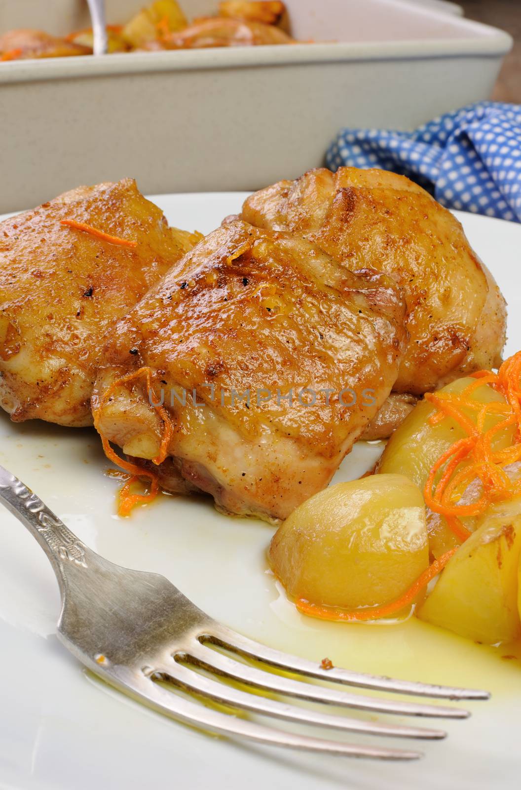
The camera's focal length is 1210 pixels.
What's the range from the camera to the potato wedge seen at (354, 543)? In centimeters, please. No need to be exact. 30 cm.
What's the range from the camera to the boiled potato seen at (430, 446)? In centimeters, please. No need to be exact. 33 cm.
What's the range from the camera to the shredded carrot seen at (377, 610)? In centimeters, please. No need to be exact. 30 cm.
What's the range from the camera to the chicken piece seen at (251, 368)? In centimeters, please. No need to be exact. 31 cm.
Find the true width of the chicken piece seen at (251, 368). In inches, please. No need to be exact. 3 in.
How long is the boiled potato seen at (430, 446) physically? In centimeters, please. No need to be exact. 5 cm.
